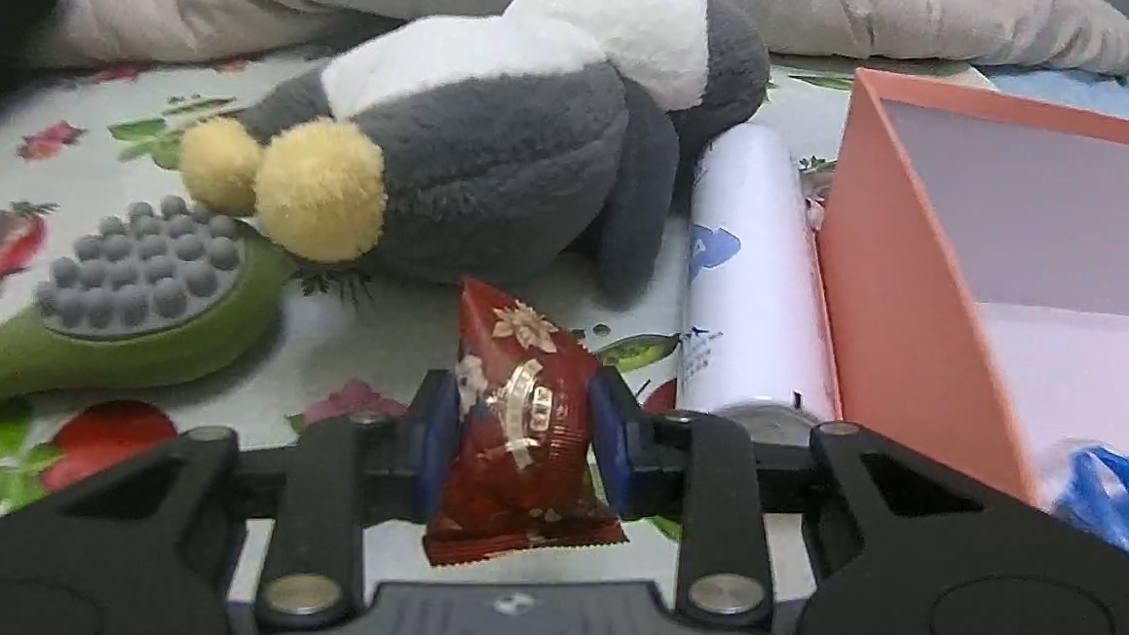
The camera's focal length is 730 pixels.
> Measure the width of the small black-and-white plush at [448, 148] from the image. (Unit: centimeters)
About 12.2 cm.
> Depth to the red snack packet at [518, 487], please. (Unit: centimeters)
I'd estimate 12.1 cm.
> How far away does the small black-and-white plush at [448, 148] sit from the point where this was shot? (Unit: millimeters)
Somewhere near 249 mm.
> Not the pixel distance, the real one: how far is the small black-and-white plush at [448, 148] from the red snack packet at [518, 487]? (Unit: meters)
It's about 0.148 m.
